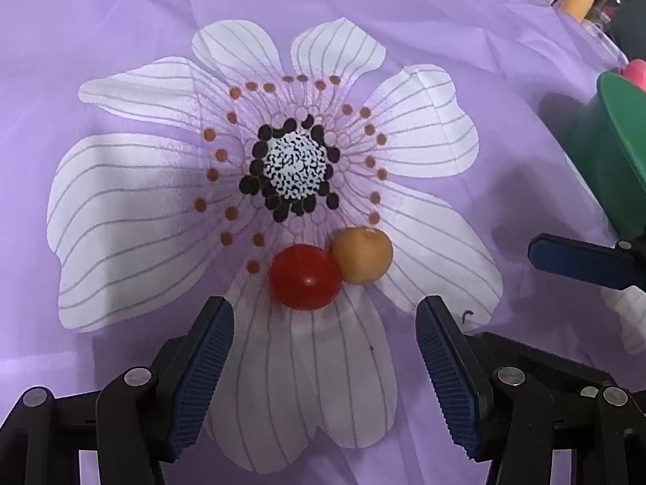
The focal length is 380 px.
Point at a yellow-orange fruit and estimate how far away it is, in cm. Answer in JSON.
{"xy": [362, 255], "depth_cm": 15.5}
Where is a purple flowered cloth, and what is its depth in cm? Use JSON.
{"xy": [85, 29], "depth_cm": 19.3}
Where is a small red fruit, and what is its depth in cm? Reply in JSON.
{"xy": [304, 278], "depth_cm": 14.4}
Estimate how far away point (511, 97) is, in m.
0.242
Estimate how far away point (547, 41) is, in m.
0.359
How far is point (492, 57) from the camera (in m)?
0.306
